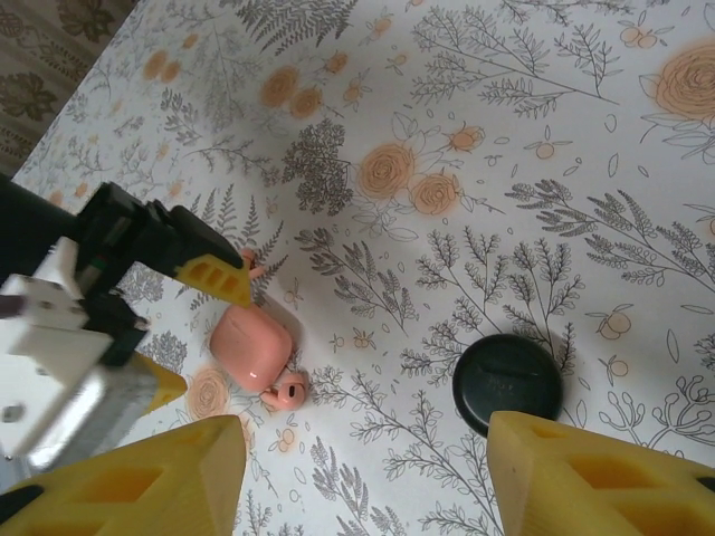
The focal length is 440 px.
Query: Looking from the camera, should the label 'the round black disc at 508,384 is on the right of the earbud at 286,390' be rejected?
Result: no
Query: For a viewer looking at a mirror reflection of this photo, which item sits on the right-hand side, the earbud at 286,390 or the round black disc at 508,384?
Result: the earbud
Query: Which side, right or left, should the arm veer to deliberately nudge the case at 248,344?
Result: left
